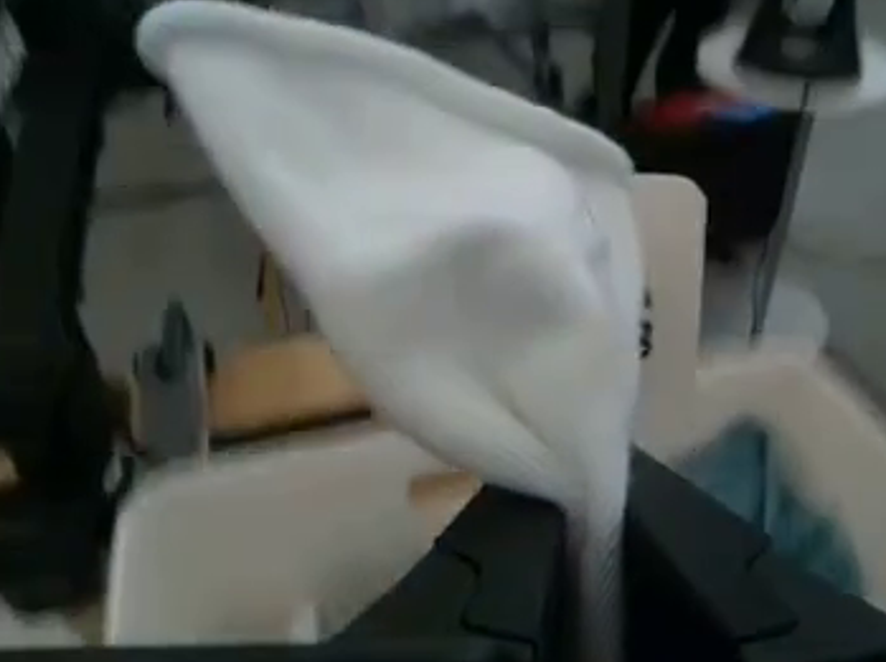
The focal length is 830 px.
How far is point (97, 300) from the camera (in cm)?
206.9
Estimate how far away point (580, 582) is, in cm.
8.7
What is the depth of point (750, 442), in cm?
38.9
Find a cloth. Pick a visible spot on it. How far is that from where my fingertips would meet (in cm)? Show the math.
Where the fingertips would meet: at (585, 465), depth ≈ 10.9 cm
Cloth: at (737, 467), depth ≈ 38.4 cm
Ahead = object depth - fingertip depth = 38.4 - 10.9 = 27.5 cm
Right of the fingertips ≈ 9.8 cm
Down from the fingertips ≈ 4.8 cm
Distance = √(ahead² + right² + down²) = √(27.5² + 9.8² + 4.8²) = 29.6 cm
